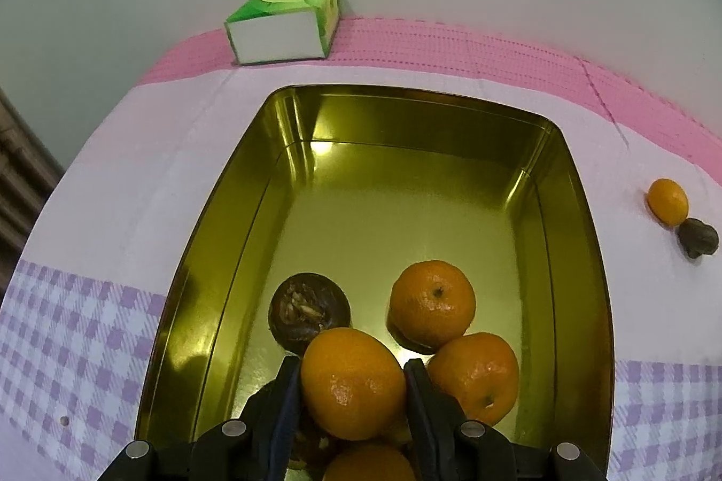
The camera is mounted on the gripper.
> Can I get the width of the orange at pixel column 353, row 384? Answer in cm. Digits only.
3.3
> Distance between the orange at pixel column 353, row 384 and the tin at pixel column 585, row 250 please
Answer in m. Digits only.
0.119
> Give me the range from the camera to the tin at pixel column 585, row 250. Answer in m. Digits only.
0.123
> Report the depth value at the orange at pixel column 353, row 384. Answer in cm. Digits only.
9.8
